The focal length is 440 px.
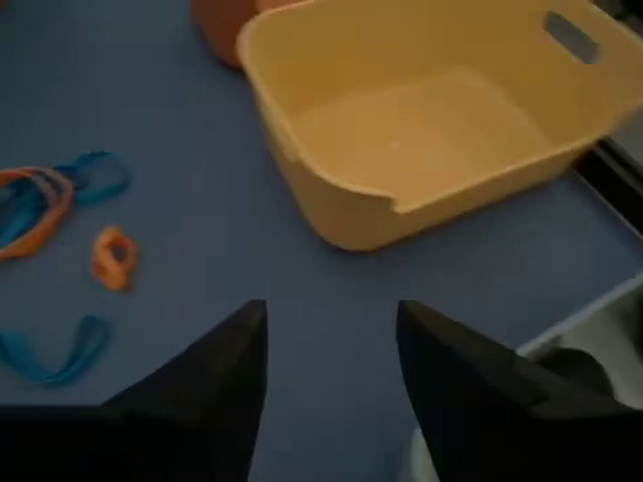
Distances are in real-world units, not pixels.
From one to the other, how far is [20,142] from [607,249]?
392mm

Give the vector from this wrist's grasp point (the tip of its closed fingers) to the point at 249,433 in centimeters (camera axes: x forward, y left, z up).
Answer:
(-2.5, 1.8, -1.9)

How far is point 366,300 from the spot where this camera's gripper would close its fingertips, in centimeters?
13.8

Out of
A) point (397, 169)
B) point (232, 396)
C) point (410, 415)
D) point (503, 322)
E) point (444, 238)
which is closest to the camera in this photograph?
point (232, 396)

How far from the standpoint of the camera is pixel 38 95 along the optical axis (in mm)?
317

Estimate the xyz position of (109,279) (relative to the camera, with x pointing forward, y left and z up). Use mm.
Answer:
(236, 119, -21)

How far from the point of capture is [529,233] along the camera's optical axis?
27.4 centimetres

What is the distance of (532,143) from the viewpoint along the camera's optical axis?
0.307 metres

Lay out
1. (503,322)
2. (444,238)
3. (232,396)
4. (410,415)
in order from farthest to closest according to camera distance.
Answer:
(444,238) → (503,322) → (410,415) → (232,396)

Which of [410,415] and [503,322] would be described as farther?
[503,322]

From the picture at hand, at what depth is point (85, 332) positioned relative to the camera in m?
0.225

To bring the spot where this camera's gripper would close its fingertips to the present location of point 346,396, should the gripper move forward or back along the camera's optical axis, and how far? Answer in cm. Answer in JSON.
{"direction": "forward", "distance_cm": 10.8}

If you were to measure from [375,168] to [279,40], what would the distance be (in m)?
0.100

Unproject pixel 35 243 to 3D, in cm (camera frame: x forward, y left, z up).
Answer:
(24.9, 17.1, -0.1)

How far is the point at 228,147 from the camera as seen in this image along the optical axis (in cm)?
29.9

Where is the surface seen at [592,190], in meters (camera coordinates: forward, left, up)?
(0.294, -0.177, 0.033)

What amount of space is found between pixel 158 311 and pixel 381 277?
126 millimetres

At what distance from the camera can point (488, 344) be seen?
0.264ft

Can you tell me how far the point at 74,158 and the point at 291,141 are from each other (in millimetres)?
178

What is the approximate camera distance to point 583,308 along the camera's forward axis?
0.815ft

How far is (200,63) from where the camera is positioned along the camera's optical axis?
0.343 meters

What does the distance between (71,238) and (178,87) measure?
144mm

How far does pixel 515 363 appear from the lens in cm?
7.3

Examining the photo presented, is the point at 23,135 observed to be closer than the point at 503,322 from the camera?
No

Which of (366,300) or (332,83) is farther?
(332,83)

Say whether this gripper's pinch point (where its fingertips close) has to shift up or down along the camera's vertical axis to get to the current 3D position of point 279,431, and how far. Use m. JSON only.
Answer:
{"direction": "down", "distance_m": 0.073}

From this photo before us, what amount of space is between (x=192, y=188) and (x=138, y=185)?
1.41 inches
